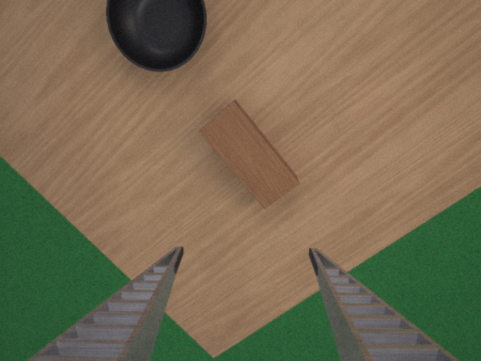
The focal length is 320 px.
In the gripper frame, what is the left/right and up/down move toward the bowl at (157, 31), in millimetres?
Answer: 102 left; 145 up
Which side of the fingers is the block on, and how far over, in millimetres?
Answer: 3 right
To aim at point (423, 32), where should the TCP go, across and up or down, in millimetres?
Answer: 192 right; 142 up
